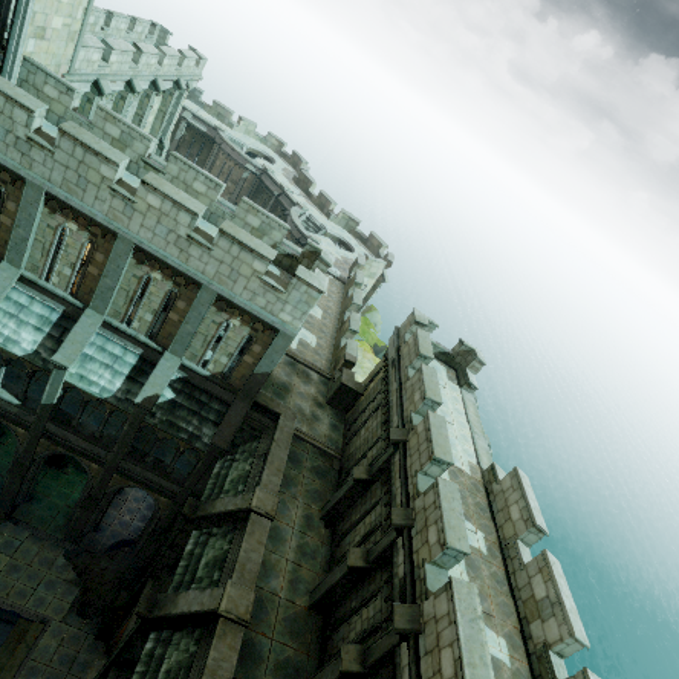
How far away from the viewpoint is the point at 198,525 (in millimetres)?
16020

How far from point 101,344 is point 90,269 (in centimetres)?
288

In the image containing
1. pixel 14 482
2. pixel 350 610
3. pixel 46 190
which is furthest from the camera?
pixel 14 482

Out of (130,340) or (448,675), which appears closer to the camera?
(448,675)

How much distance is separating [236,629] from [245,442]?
27.5 feet

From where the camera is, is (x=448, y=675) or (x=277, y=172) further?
(x=277, y=172)

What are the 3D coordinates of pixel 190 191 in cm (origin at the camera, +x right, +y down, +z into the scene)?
(-587, -573, 1942)

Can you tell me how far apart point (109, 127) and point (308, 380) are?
528 inches

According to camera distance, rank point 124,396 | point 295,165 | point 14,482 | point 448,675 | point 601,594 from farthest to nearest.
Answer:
point 601,594 → point 295,165 → point 14,482 → point 124,396 → point 448,675

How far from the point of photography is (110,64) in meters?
23.6

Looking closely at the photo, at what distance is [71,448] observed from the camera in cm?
1978

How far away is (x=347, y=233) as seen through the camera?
159ft

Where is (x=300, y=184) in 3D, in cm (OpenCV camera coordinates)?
(-405, -1567, 5069)

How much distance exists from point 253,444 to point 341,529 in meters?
5.06

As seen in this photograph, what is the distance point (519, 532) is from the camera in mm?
14038

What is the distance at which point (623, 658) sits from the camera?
5789cm

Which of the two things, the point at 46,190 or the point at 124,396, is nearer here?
the point at 46,190

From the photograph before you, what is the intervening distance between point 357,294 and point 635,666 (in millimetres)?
66621

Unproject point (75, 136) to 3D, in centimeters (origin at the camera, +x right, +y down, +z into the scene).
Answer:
(-820, -624, 1542)

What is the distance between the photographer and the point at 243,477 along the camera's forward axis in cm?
1776

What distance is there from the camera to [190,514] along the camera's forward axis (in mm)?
15791

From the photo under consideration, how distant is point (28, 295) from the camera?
18.2m

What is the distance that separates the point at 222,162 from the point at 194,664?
46.0 m
